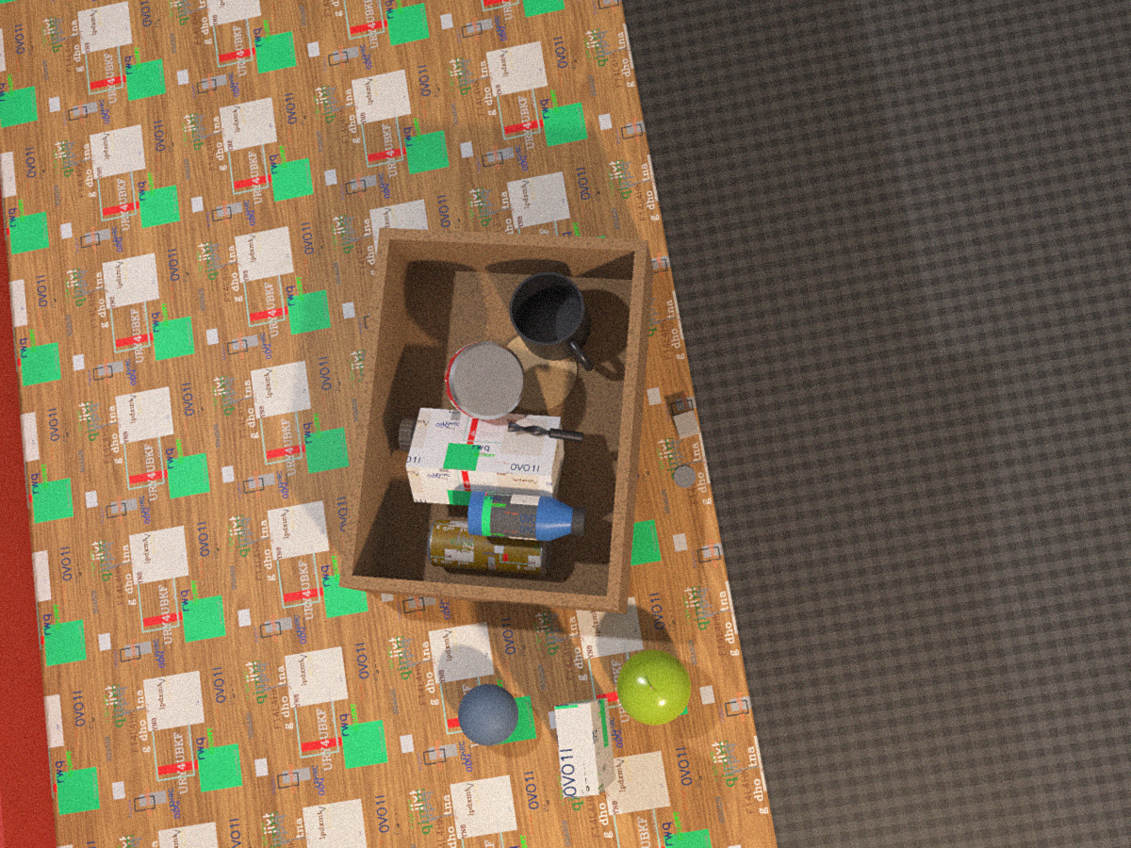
### What's the range from the camera to pixel (422, 499)?
A) 1.5 m
B) 11.1 m
C) 5.7 m
D) 2.9 m
A

### I'd like the distance from the camera to pixel (1044, 589).
A) 1.2 m
B) 2.1 m
B

### I'm trying to tell which is farther from the camera, the ball near (487, 714) or pixel (920, 764).
A) the ball near (487, 714)
B) pixel (920, 764)
B

### Which of the can near (484, 380) and pixel (752, 654) is at the front, depth-wise?
A) the can near (484, 380)
B) pixel (752, 654)
A

### Any idea how far the ball near (487, 714) is from the can near (484, 380)?
A) 0.2 m
B) 0.4 m
B

### What's the camera's distance to pixel (136, 220)?
A) 1.7 m
B) 4.2 m
C) 2.7 m
D) 1.0 m
A

